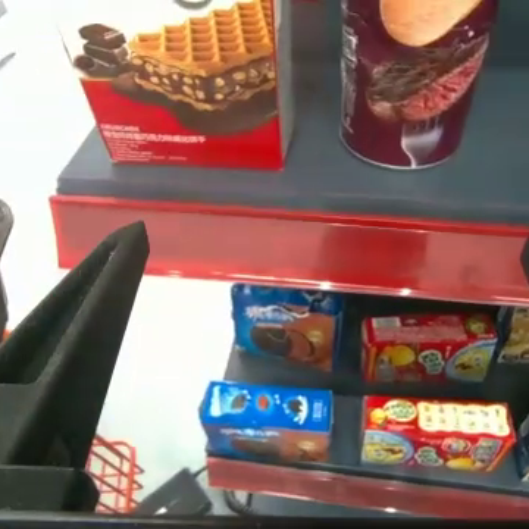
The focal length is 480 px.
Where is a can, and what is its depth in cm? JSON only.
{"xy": [416, 41], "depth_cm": 19.5}
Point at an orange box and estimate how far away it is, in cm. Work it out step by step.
Location: (448, 434)
Opposite edges: (363, 429), (514, 438)
Span in the image = sqrt((514 - 363)^2 + (438 - 429)^2) = 151 px
Real span: about 14.3 cm
Depth = focal length * real span / span in the image = 480 * 14.3 / 151 = 45.5 cm
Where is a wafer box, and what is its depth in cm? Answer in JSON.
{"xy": [181, 60], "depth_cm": 20.9}
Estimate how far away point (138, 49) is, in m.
0.207
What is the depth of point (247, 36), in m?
0.198
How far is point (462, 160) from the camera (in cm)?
24.6
